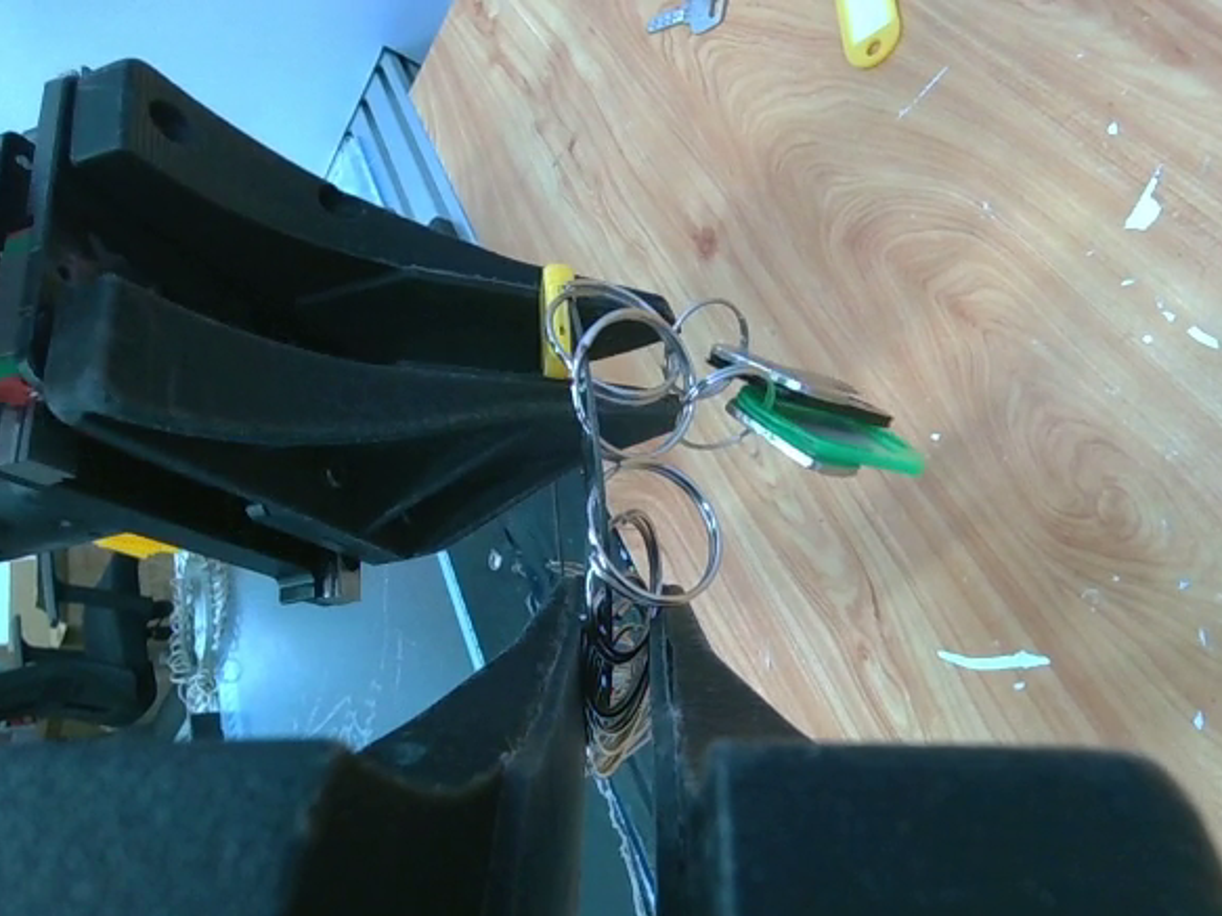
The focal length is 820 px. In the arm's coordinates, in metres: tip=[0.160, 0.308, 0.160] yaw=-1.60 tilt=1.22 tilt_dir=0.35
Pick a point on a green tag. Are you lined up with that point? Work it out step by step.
Green tag: at (824, 441)
Going straight down, the gripper lands at: (973, 629)
Offset right in the image ≈ 0.010 m, after correcting for the viewing angle (in raw pixels, the point is left of the landing spot)
Offset up in the image ≈ 0.040 m
Image right, in the arm's axes = (cos(yaw), sin(yaw)) = (cos(-1.60), sin(-1.60)) = (-0.029, -1.000)
Image up, in the arm's axes = (-sin(yaw), cos(yaw)) = (1.000, -0.029)
Move = offset right · image right + offset up · image up = 0.010 · (-0.029, -1.000) + 0.040 · (1.000, -0.029) = (0.040, -0.011) m
New position = tip + move = (0.160, 0.308) + (0.040, -0.011) = (0.200, 0.297) m
Length of the move = √(0.040² + (-0.011)²) = 0.041 m
Lined up (within 0.02 m)? 0.041 ≥ 0.02, so no
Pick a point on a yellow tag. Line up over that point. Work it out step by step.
Yellow tag: at (866, 51)
Going straight down, the gripper lands at: (973, 629)
Offset right in the image ≈ -0.021 m
Offset up in the image ≈ 0.213 m
Image right, in the arm's axes = (cos(yaw), sin(yaw)) = (cos(-1.60), sin(-1.60)) = (-0.029, -1.000)
Image up, in the arm's axes = (-sin(yaw), cos(yaw)) = (1.000, -0.029)
Move = offset right · image right + offset up · image up = -0.021 · (-0.029, -1.000) + 0.213 · (1.000, -0.029) = (0.214, 0.015) m
New position = tip + move = (0.160, 0.308) + (0.214, 0.015) = (0.374, 0.323) m
Length of the move = √(0.214² + 0.015²) = 0.215 m
Lined up already (within 0.02 m)? 0.215 ≥ 0.02, so no
